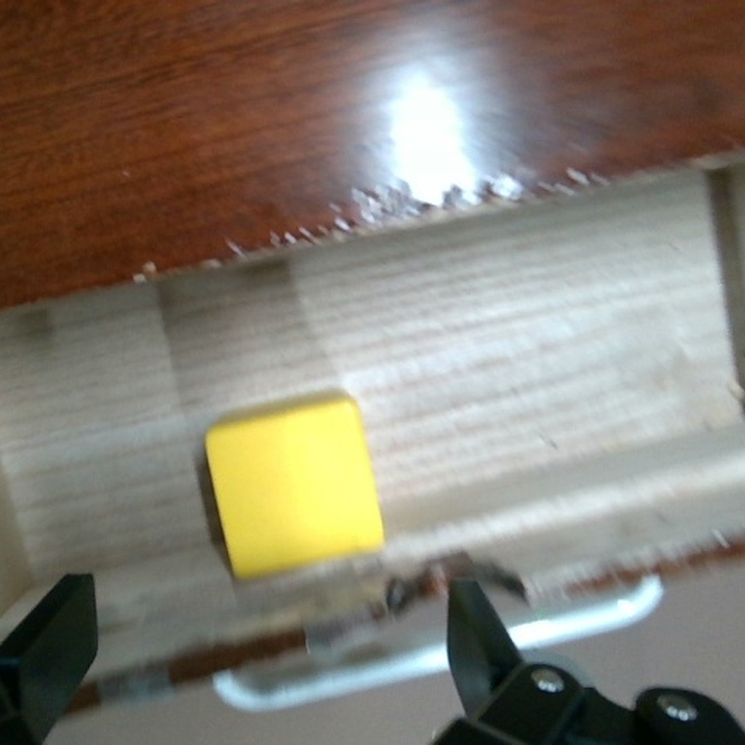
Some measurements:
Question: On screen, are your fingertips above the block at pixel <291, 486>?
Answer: no

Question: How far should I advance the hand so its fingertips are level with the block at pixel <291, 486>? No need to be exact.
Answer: 3 cm

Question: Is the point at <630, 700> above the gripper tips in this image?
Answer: no

